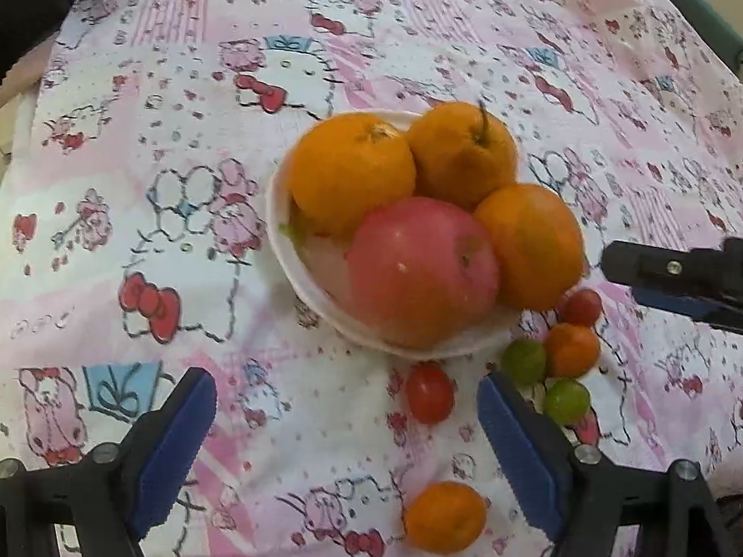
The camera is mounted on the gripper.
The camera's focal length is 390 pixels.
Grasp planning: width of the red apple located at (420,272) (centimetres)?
approx. 8.0 centimetres
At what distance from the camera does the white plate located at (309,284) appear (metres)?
approx. 0.226 metres
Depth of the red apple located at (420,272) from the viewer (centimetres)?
approx. 17.6 centimetres
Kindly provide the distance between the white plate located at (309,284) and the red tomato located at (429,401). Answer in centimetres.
approx. 9.8 centimetres
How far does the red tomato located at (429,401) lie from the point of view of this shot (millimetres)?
approx. 210 millimetres
